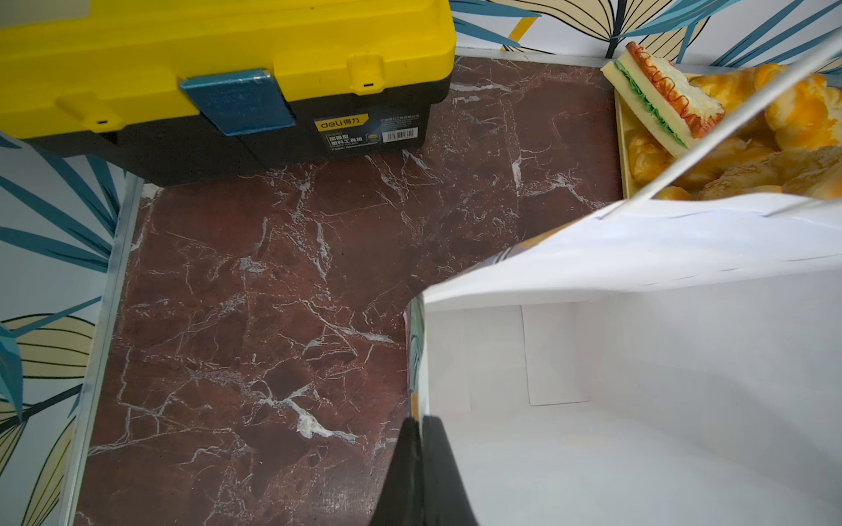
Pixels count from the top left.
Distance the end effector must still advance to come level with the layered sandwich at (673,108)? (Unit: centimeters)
about 32.0 cm
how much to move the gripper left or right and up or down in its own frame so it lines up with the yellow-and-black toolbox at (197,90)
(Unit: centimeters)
16.6 cm to the left / 9.6 cm up
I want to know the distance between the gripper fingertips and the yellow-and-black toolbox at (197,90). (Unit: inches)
about 10.5 in
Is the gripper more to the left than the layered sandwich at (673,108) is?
yep
